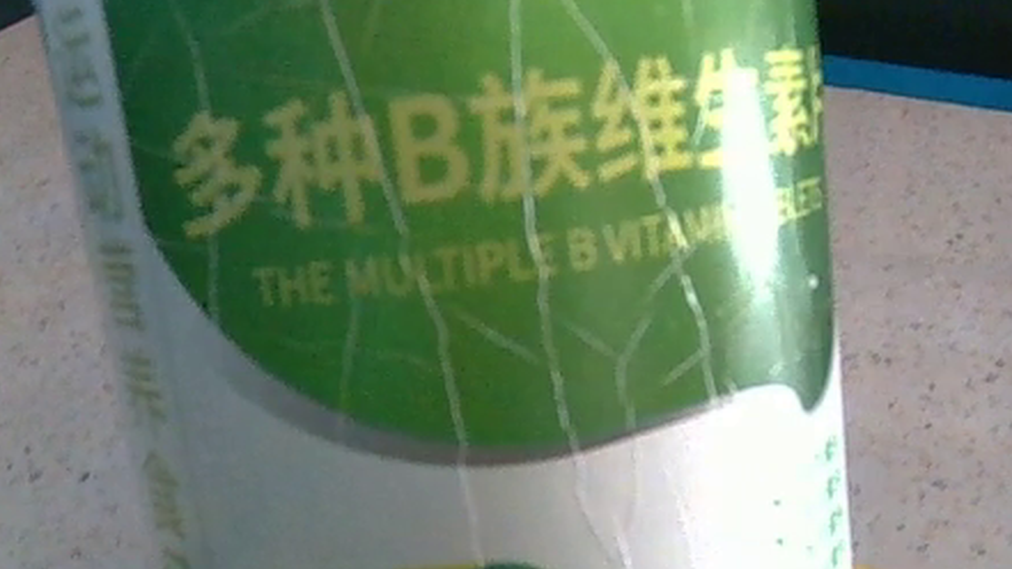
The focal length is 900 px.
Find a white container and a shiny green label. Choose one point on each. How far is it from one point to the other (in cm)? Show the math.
White container: at (432, 21), depth ≈ 4.2 cm
Shiny green label: at (466, 56), depth ≈ 4.3 cm
Difference across the image ≈ 0.2 cm
Depth difference = 4.3 - 4.2 = 0.1 cm
Total distance = √(difference across the image² + depth difference²) = √(0.2² + 0.1²) = 0.2 cm
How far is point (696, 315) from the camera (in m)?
0.047
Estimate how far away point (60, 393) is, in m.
0.337
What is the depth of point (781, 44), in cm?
5.0
